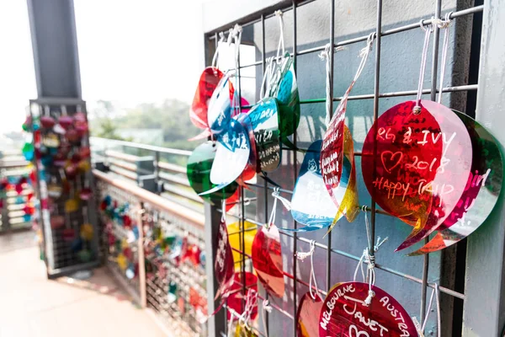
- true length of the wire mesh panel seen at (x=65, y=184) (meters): 1.50
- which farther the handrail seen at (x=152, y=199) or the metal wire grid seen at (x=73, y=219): metal wire grid
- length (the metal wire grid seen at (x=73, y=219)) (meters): 1.50
